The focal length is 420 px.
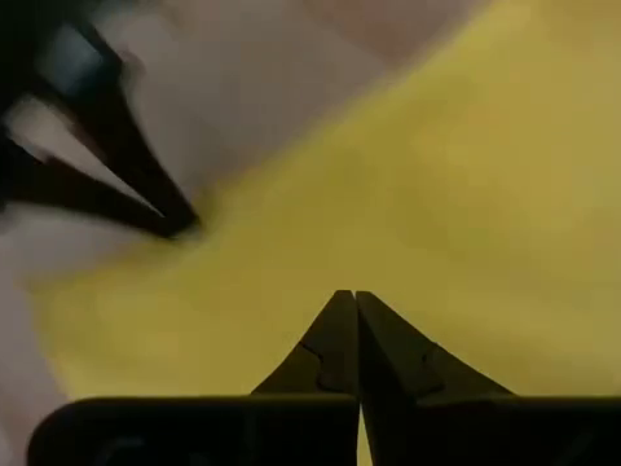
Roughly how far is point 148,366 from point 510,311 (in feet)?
0.51

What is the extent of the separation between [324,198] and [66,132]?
6.27 inches

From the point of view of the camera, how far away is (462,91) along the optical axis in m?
0.17

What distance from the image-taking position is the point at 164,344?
19.0 centimetres

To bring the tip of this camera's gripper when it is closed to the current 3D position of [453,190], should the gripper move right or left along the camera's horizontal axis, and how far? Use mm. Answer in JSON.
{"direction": "right", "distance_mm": 41}

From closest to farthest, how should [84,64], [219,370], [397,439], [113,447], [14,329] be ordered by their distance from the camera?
[113,447] → [397,439] → [84,64] → [219,370] → [14,329]

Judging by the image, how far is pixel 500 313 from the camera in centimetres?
14.5

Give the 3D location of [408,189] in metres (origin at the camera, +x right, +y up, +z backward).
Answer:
(0.039, 0.017, -0.165)

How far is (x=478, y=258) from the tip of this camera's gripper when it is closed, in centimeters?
6.4

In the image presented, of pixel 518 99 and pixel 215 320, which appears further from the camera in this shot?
pixel 215 320

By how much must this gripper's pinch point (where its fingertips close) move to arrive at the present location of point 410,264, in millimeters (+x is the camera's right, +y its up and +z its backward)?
(25, 7, -50)

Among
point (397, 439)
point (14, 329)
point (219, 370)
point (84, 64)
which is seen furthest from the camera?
point (14, 329)

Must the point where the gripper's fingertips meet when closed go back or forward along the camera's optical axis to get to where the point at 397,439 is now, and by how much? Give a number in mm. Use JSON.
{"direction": "back", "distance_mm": 42}

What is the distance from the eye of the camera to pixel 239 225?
0.19 metres

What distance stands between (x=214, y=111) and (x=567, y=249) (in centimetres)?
16.3

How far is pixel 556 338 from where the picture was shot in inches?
5.40

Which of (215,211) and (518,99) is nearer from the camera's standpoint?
(518,99)

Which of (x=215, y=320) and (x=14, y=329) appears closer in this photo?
(x=215, y=320)

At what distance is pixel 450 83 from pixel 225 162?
4.11 inches

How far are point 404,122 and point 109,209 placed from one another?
122 millimetres

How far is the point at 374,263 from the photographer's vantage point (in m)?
0.16

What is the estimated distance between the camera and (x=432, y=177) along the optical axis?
16.2 cm

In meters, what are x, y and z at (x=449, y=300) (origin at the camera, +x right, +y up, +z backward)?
(0.051, -0.025, -0.151)

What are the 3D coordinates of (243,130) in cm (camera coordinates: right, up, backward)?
(-3.1, 4.8, -19.8)

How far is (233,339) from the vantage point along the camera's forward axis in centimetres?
17.8

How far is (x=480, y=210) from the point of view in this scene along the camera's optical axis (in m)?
0.15

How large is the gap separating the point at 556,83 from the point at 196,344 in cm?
17.9
